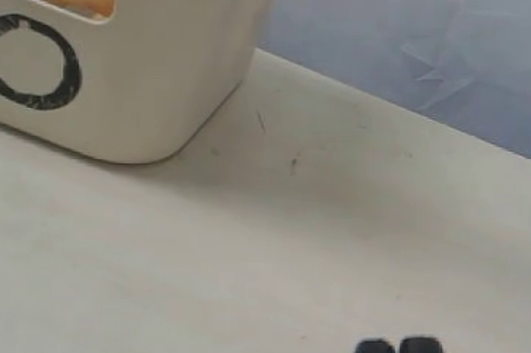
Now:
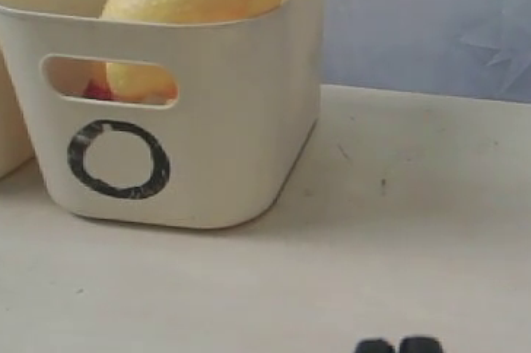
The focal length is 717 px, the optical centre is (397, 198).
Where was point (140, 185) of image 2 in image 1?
[42, 95]
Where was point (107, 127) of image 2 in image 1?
[24, 24]
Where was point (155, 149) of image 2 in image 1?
[70, 62]
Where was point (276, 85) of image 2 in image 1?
[217, 35]
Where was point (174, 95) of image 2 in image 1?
[108, 12]
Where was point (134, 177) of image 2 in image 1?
[38, 84]
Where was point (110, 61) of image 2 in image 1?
out of view
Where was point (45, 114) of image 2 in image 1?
out of view
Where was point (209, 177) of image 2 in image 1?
[120, 107]
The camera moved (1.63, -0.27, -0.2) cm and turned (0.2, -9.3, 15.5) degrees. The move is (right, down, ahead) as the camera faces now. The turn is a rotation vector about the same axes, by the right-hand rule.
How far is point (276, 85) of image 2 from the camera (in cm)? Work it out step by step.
Same point in image 1: (217, 35)
Lens distortion: small
Without the rotation = (217, 35) rotated by (-0.2, 9.3, -15.5) degrees = (301, 80)
Disparity in x = 301 - 276 = 25 px
Pixels from centre = 301 - 397 = -96 px
Depth = (focal length × move right - pixels from centre × move ahead) / disparity = (717 × 1.63 - (-96) × (-0.2)) / 25 = (1168.71 - 19.2) / 25 = 1149.51 / 25 = 46.0 cm
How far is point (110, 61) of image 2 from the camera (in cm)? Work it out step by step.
Same point in image 1: out of view, so can't triangulate
Depth ≈ 40.5 cm
